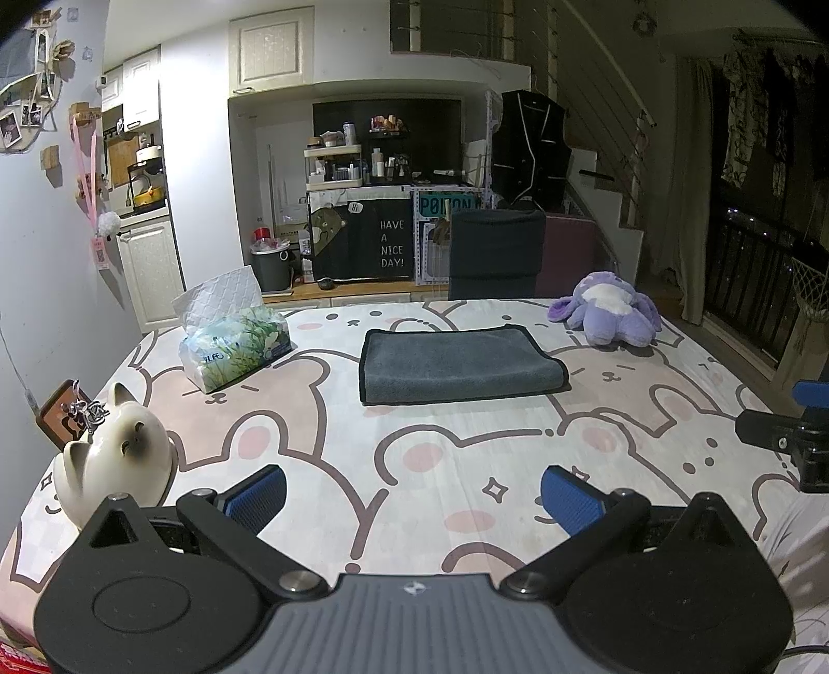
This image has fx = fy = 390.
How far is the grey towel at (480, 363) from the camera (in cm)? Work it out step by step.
True span ~ 29.5 cm
Edge pixels: (359, 368), (559, 360)
Apparent span = sqrt((559 - 359)**2 + (368 - 360)**2) = 200 px
Depth = focal length * true span / apparent span = 390 * 29.5 / 200 = 57.5 cm
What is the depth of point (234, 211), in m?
1.871
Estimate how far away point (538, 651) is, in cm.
4.2
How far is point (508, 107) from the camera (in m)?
1.677
